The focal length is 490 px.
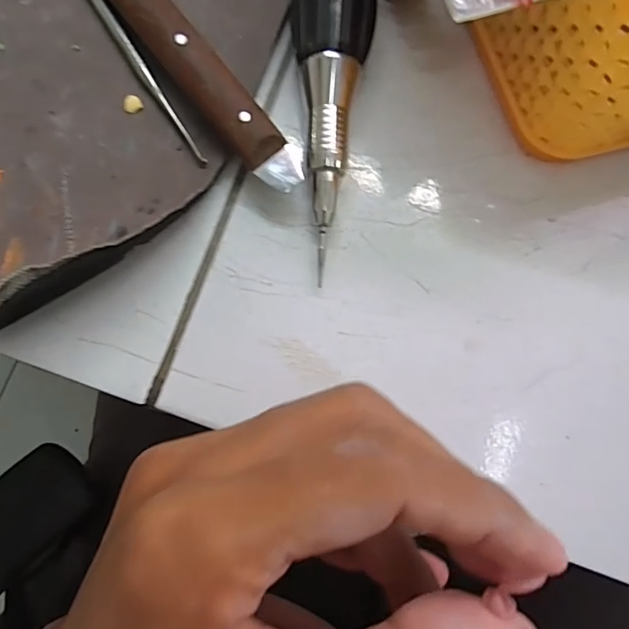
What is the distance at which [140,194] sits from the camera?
0.492 feet

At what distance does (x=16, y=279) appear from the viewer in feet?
0.386

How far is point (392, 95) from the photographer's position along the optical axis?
0.169 m

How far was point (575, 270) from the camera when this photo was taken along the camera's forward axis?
0.164 m

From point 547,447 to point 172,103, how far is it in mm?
159

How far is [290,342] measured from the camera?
0.152m

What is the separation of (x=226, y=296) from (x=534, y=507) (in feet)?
0.357

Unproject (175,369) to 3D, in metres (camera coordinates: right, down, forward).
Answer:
(-0.043, 0.017, 0.148)

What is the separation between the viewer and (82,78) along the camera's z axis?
0.156 metres

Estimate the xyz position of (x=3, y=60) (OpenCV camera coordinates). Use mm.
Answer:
(-107, -87, 154)

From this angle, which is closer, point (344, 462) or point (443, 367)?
point (344, 462)

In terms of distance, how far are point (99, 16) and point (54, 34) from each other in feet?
0.056

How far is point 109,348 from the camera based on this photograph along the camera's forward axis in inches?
5.77

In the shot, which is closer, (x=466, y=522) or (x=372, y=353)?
(x=466, y=522)

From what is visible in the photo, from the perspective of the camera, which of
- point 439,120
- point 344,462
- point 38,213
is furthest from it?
point 439,120

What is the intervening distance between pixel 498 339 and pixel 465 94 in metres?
0.085

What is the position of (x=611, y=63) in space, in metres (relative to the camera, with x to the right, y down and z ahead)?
(0.074, -0.063, 0.127)

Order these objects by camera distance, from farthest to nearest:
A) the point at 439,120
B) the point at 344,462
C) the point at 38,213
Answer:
the point at 439,120 → the point at 38,213 → the point at 344,462

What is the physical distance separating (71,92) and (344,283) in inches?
4.41

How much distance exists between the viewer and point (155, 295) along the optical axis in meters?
0.150

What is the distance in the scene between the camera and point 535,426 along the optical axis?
15.4cm
